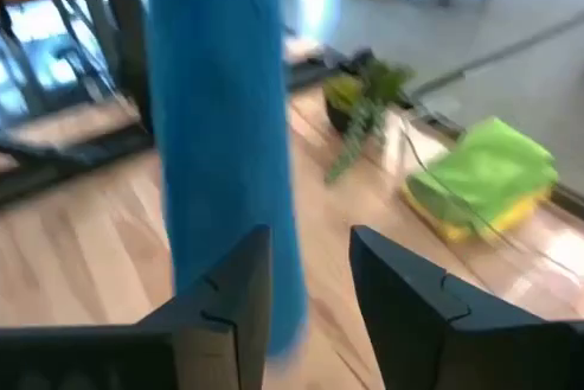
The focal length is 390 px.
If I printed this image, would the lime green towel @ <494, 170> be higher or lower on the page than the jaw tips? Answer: higher
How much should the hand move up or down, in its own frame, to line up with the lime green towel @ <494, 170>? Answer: down: 95 millimeters
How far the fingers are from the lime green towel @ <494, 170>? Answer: 412 millimeters
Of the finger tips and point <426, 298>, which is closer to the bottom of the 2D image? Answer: point <426, 298>
